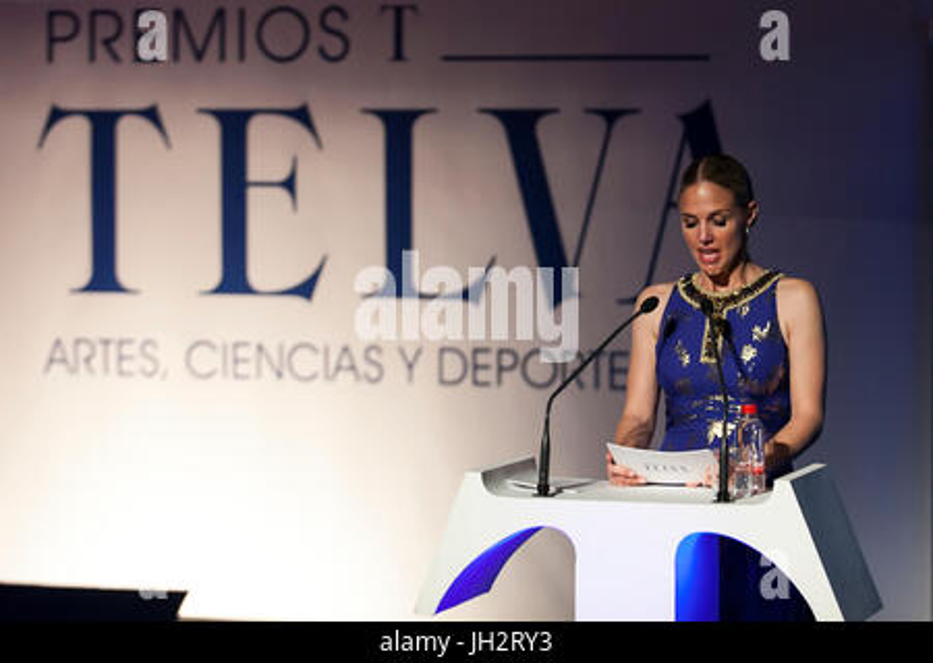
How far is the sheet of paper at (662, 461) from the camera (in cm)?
716.8
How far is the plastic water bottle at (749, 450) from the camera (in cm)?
729.3
